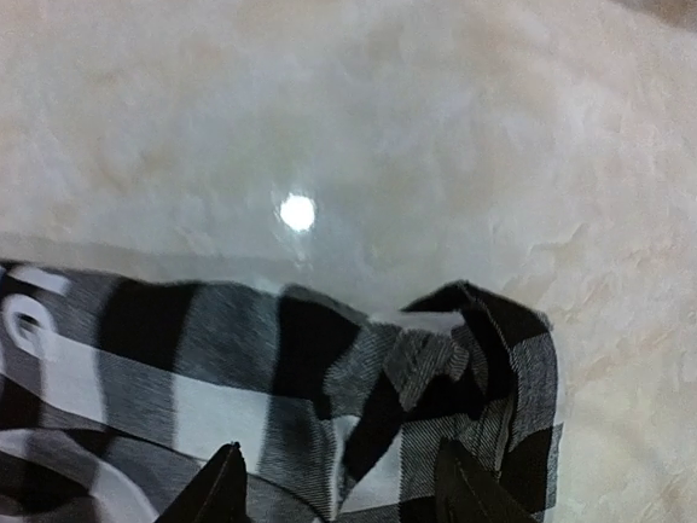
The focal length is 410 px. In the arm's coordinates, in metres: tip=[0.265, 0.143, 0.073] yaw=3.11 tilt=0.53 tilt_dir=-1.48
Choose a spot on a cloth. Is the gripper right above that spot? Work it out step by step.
Cloth: at (98, 385)
Going straight down, the gripper lands at: (347, 421)
Error right in the image ≈ -0.098 m
Error up in the image ≈ 0.006 m
Image right, in the arm's axes = (cos(yaw), sin(yaw)) = (cos(3.11), sin(3.11)) = (-1.000, 0.032)
Image up, in the arm's axes = (-sin(yaw), cos(yaw)) = (-0.032, -1.000)
Move = error right × image right + error up × image up = -0.098 × (-1.000, 0.032) + 0.006 × (-0.032, -1.000) = (0.098, -0.009) m
New position = tip + move = (0.265, 0.143) + (0.098, -0.009) = (0.363, 0.134) m
Length of the move = √(0.098² + (-0.009)²) = 0.098 m
Lined up (within 0.02 m)? 0.098 ≥ 0.02, so no
